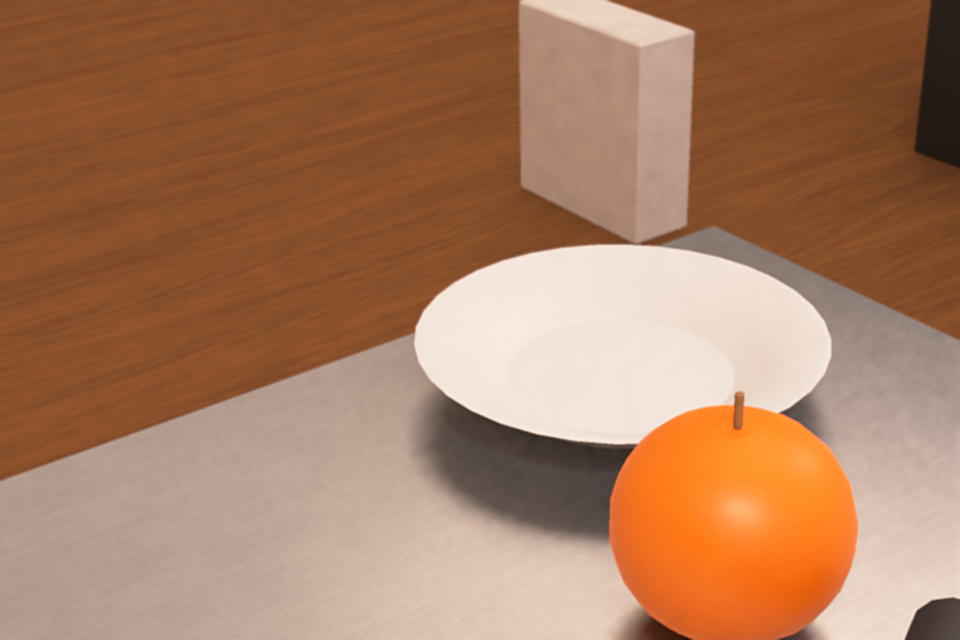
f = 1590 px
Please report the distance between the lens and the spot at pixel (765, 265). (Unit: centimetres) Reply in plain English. The scene depth at the spot at pixel (765, 265) is 62.6 cm.
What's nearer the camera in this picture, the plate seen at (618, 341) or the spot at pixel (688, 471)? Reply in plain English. Of the two, the plate seen at (618, 341) and the spot at pixel (688, 471), the one nearest the camera is the spot at pixel (688, 471).
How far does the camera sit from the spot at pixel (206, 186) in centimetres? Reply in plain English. From where the picture was taken, the spot at pixel (206, 186) is about 306.4 cm away.
